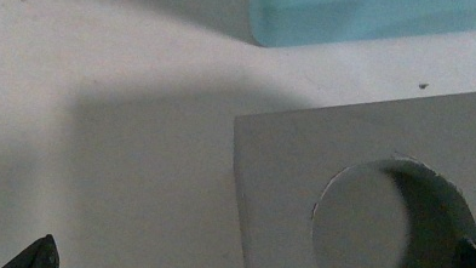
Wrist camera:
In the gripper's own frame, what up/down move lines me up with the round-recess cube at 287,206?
The up/down offset of the round-recess cube at 287,206 from the tool axis, in the end effector's frame, is 0.9 inches down.
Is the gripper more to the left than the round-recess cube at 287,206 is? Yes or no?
yes
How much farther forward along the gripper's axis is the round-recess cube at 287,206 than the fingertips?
Ignoring sideways offset, the round-recess cube at 287,206 is ahead of the fingertips along the gripper's axis by 1.6 inches.
